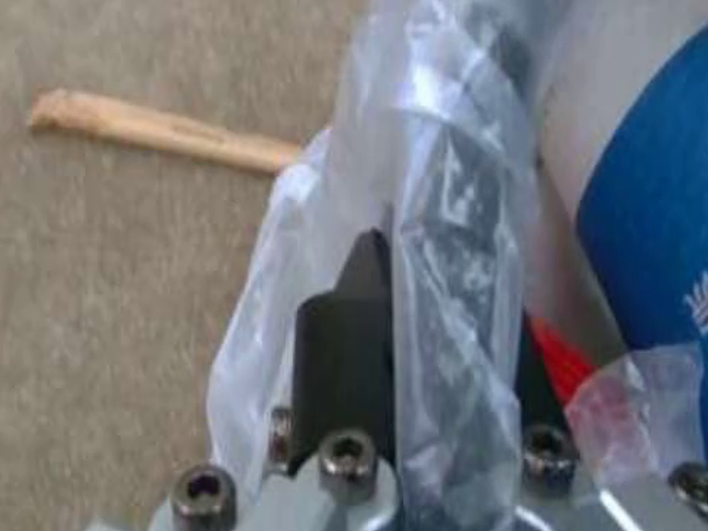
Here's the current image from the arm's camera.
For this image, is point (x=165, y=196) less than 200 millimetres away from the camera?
No.
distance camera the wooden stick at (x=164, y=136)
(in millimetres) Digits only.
482
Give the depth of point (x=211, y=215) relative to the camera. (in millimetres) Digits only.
476
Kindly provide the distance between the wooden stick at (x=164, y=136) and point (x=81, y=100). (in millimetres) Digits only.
60
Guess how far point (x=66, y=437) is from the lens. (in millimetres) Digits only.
402
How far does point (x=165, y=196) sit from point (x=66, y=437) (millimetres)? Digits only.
137
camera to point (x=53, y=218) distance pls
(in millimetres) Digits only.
458
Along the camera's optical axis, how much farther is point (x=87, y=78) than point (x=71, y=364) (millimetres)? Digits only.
86
